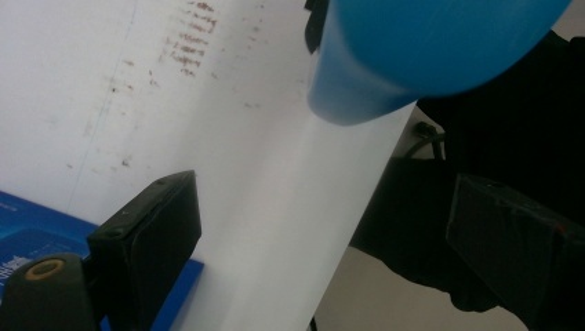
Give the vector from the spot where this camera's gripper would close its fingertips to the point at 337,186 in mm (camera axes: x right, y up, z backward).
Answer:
(39, -16, -216)

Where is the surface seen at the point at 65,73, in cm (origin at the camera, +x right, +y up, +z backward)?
(-23.1, 9.4, -30.1)

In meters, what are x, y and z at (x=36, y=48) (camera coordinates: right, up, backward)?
(-0.256, 0.117, -0.297)

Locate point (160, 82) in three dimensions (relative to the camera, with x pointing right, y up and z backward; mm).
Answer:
(-135, 86, -306)

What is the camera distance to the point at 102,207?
322 mm

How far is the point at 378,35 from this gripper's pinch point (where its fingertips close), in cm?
6.2

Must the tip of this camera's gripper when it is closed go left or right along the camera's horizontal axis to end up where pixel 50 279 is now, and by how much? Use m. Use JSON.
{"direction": "left", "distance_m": 0.055}

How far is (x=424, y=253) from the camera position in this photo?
17.63 inches

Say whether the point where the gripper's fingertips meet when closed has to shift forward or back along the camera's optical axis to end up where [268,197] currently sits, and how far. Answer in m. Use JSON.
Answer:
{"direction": "forward", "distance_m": 0.214}

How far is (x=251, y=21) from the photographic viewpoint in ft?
0.99

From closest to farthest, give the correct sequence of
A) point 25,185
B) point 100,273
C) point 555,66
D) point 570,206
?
1. point 100,273
2. point 25,185
3. point 570,206
4. point 555,66

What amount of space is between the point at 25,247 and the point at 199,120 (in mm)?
183

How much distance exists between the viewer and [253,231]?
13.10 inches

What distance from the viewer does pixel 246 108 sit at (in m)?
0.31

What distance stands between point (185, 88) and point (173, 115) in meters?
0.03

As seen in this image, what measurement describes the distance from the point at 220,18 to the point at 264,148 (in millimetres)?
138

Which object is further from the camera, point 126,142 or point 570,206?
point 570,206

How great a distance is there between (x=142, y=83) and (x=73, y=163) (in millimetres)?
114

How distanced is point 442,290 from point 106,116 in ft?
1.74

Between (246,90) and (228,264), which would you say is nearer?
(246,90)

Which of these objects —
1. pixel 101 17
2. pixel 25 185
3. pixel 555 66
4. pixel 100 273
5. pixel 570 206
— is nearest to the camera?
pixel 100 273

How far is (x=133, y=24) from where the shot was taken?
29.7 cm

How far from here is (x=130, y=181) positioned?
31.9 centimetres

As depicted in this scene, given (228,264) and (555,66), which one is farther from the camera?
(555,66)

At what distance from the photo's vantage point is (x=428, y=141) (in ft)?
2.90

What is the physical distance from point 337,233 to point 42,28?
1.211 ft

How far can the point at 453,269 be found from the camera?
1.451 ft
